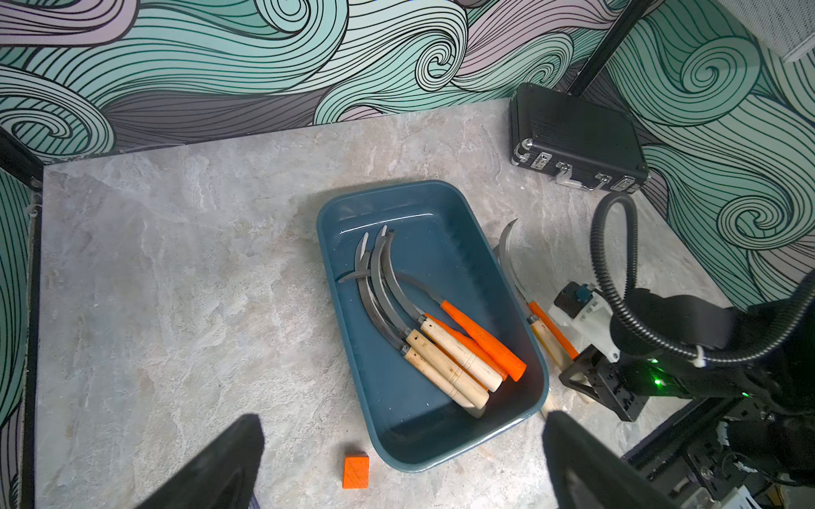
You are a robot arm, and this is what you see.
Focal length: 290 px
Along the tool axis, the dark teal tray located at 420,428 sits beyond the tool tip by 184 mm.
Only counting the approach direction, the small orange cube located at 358,463 is forward of the fingertip plane by 133 mm.
Getting the TCP in line with the dark teal tray located at 420,428 takes 23 mm to the right and 278 mm down.
Measured at the fingertips, my distance to the outermost wooden-handled sickle located at 454,373 is 328 mm.
